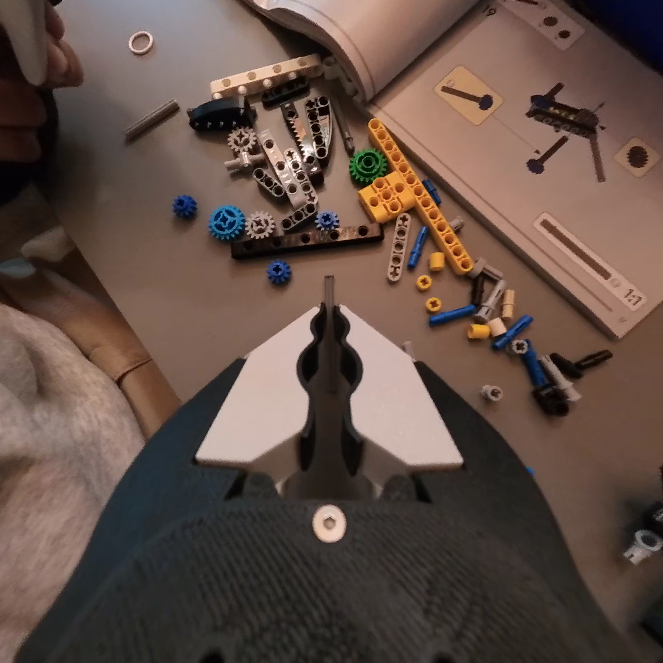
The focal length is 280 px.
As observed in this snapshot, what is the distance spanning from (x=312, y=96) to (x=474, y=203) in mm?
120

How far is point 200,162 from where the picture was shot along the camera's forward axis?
17.4 centimetres

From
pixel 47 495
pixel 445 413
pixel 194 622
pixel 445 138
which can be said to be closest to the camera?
pixel 194 622

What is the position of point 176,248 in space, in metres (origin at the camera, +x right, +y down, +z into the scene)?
(-0.093, -0.050, 0.168)

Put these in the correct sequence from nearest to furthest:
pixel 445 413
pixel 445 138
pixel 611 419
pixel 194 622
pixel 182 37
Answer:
pixel 194 622 < pixel 445 413 < pixel 611 419 < pixel 445 138 < pixel 182 37

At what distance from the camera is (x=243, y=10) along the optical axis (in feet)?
0.606

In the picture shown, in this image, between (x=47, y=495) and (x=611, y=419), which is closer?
(x=47, y=495)

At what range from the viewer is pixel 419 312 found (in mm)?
153

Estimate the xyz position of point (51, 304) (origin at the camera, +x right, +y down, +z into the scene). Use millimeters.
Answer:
(-206, -20, 205)

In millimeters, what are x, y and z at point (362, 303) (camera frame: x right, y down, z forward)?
(17, -16, 156)

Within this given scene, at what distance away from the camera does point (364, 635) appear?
0.038 m

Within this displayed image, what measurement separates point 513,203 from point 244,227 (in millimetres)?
151

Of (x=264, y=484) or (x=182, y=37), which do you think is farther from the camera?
(x=182, y=37)

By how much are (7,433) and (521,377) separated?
0.232 metres

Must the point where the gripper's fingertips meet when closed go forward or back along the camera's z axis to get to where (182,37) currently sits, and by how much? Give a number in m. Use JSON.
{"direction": "forward", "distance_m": 0.033}

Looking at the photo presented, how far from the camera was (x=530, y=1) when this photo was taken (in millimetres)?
164

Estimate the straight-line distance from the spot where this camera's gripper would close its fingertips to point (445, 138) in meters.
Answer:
0.116

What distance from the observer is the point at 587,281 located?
5.67 inches

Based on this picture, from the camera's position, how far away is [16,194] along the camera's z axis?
164 millimetres

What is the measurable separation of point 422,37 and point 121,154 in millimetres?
193

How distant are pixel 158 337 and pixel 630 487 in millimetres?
257

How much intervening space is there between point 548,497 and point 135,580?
0.564 ft

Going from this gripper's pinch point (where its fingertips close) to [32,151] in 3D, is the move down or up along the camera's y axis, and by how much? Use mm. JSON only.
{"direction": "up", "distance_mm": 87}

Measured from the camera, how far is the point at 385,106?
164mm

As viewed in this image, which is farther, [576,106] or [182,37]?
[182,37]

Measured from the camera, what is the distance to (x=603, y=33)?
160 mm

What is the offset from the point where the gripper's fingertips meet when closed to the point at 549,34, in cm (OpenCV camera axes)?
(12.7, -15.9, 0.9)
